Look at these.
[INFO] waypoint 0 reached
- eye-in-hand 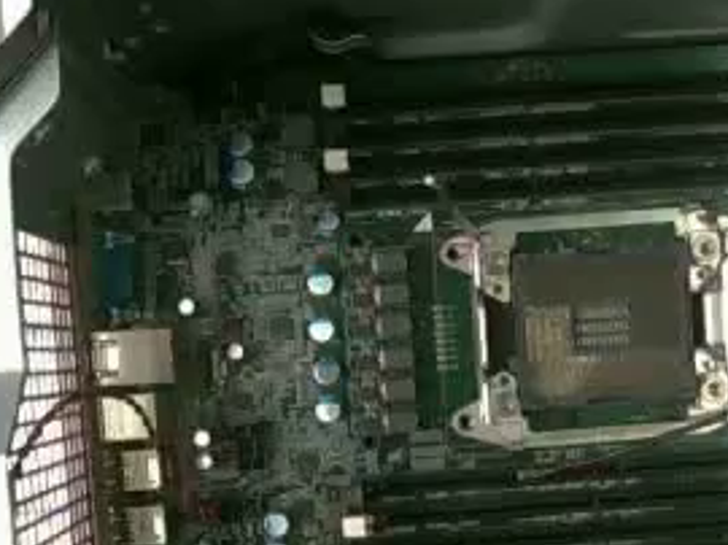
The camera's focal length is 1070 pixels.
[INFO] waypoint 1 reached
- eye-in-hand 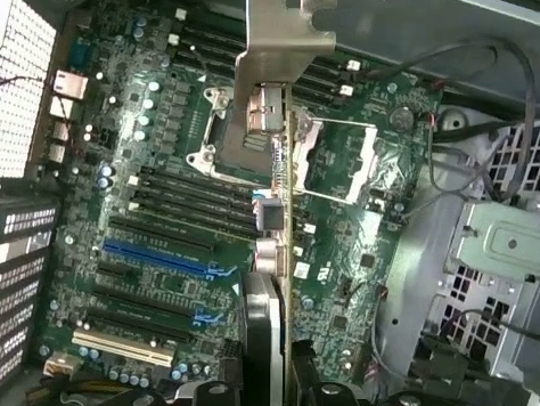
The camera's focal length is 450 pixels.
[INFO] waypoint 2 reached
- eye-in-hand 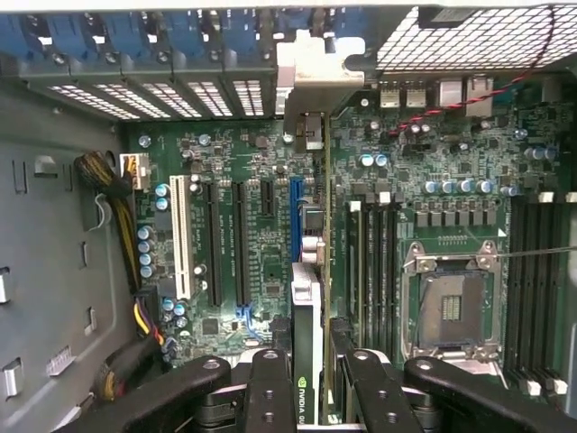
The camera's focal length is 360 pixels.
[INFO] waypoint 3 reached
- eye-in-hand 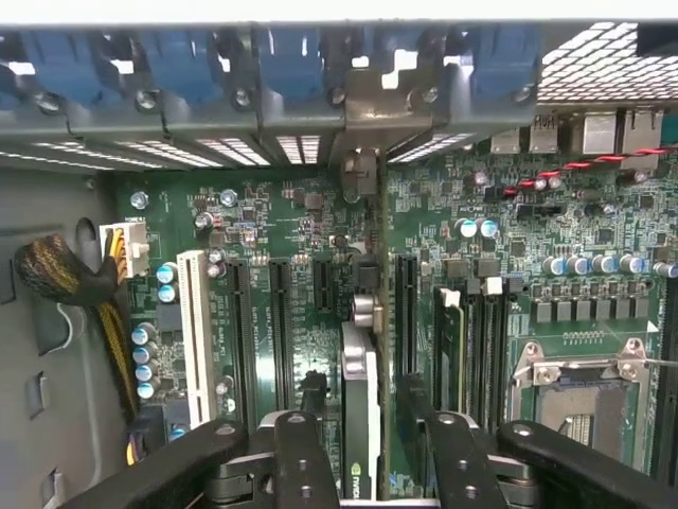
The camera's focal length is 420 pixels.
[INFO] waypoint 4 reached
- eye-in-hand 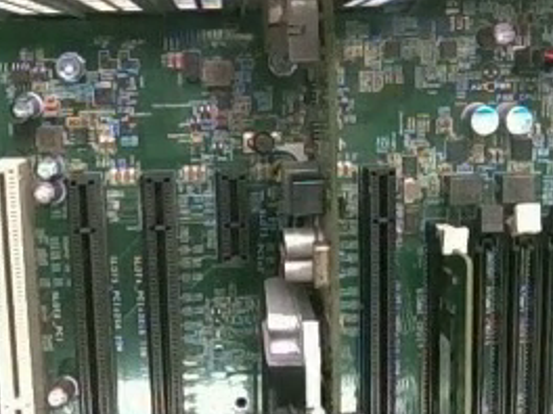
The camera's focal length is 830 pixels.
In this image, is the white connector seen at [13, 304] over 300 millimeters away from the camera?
No.

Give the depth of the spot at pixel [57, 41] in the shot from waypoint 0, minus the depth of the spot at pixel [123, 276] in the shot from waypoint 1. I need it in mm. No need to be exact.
-145 millimeters.

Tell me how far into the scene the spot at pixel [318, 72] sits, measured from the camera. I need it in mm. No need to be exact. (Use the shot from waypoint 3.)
81 millimeters.

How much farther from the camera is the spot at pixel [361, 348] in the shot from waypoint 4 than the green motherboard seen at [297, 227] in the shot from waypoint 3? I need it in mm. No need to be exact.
39 millimeters.

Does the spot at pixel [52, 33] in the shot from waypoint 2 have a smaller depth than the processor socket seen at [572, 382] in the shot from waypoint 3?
Yes.

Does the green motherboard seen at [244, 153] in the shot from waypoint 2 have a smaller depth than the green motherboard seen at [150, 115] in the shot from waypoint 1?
Yes.

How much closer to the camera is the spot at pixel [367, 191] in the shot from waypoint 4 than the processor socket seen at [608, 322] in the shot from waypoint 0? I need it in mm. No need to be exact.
116 millimeters.

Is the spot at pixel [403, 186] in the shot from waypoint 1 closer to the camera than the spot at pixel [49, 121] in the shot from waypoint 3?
No.

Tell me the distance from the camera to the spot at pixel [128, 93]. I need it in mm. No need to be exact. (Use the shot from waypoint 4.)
228 millimeters.

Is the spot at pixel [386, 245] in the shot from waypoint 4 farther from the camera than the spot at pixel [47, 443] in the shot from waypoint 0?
No.

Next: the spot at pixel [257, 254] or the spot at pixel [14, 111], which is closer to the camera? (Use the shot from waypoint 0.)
The spot at pixel [14, 111].

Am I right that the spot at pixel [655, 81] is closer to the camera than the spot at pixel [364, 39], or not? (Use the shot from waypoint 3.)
No.

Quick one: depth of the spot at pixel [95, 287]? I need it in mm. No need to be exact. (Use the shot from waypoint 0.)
339 millimeters.

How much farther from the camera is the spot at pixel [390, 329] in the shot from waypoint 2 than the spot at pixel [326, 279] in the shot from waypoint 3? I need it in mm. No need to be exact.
64 millimeters.

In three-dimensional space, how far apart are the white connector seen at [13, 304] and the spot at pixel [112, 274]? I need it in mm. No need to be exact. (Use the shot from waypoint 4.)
28 millimeters.

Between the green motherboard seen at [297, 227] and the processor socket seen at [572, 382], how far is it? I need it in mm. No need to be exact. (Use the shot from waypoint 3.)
166 millimeters.

